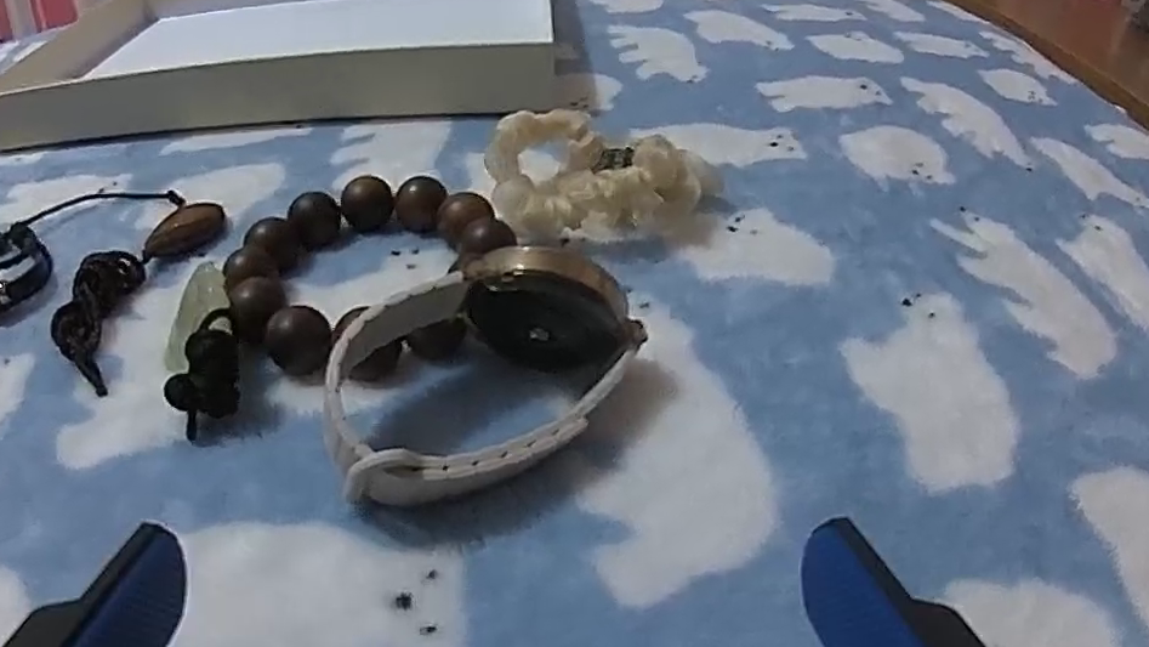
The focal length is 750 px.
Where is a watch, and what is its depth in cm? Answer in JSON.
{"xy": [551, 311], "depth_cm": 18.0}
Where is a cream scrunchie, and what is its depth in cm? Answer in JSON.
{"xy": [640, 185], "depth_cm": 23.5}
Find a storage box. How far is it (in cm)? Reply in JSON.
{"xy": [437, 15], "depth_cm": 47.3}
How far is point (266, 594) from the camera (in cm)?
14.5
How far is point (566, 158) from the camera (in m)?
0.272
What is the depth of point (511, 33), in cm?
43.2
